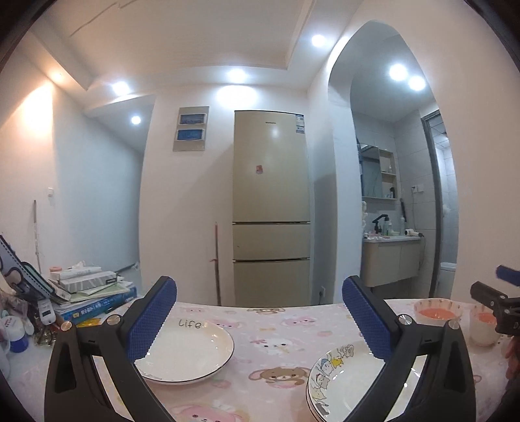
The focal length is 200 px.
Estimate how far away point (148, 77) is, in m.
1.51
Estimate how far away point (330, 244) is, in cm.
154.8
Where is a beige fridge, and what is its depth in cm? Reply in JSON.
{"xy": [271, 205], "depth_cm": 131.1}
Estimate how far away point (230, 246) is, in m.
1.56
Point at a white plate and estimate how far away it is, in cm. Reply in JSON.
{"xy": [188, 351], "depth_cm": 28.2}
